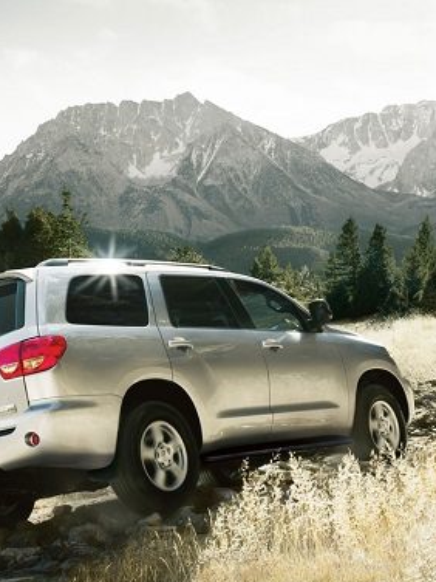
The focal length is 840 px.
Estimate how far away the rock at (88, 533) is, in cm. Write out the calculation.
Edge pixels: (68, 533), (109, 537)
Real size ≈ 32.9 cm
Size in the image = √((109 − 68)² + (537 − 533)²) = 41 px
Distance = focal length × real size ÷ size in the image = 840 × 32.9 ÷ 41 = 674.0 cm
